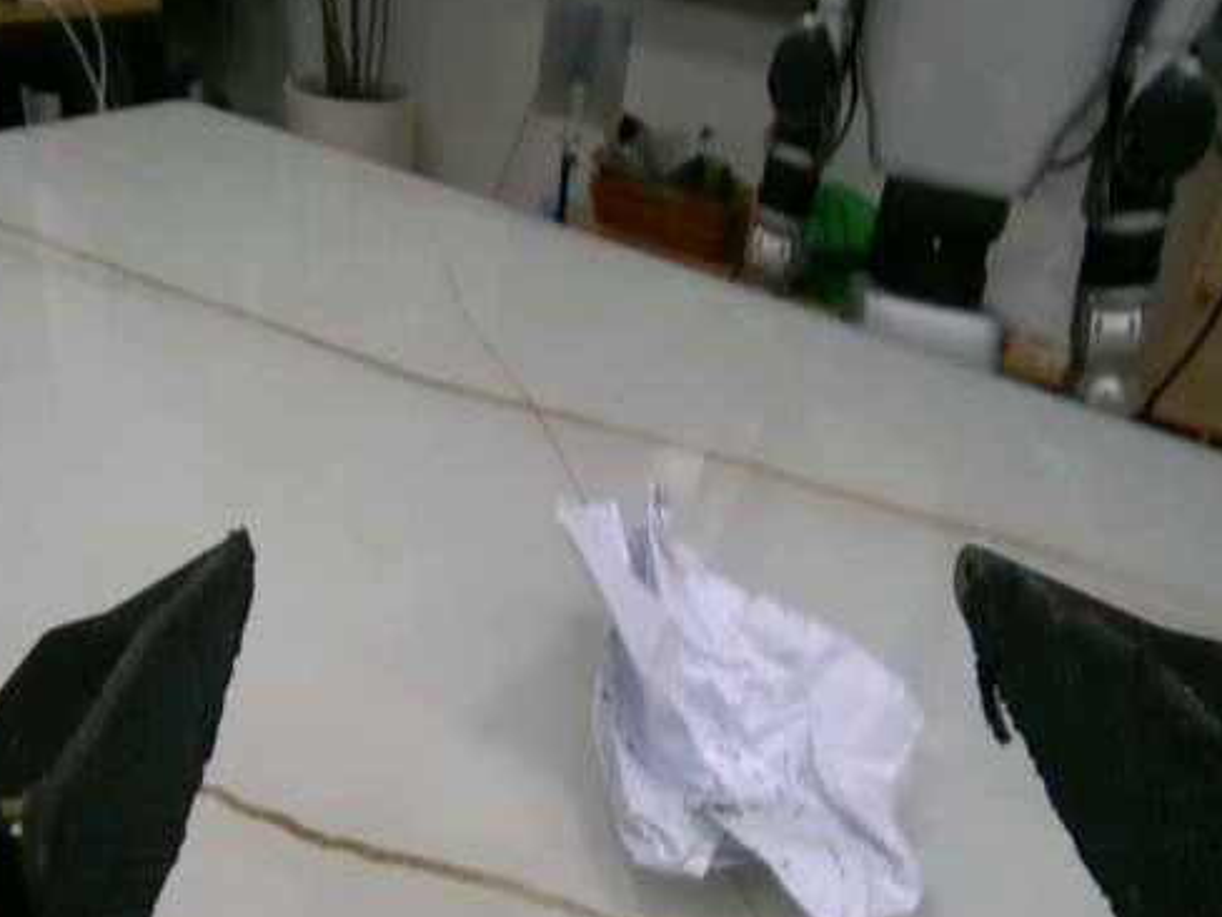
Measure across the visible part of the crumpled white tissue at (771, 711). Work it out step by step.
Real size ≈ 11.5 cm
Edge pixels: (601, 742), (907, 687)
Apparent size = sqrt((907 - 601)^2 + (742 - 687)^2) = 311 px
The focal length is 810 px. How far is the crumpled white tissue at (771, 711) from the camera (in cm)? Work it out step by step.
Depth = focal length * real size / apparent size = 810 * 11.5 / 311 = 30.0 cm
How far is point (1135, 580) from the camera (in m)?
0.439
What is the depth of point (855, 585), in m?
0.409
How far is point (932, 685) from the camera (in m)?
0.360
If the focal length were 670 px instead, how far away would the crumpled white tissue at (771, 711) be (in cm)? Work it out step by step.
Depth = focal length * real size / apparent size = 670 * 11.5 / 311 = 24.8 cm
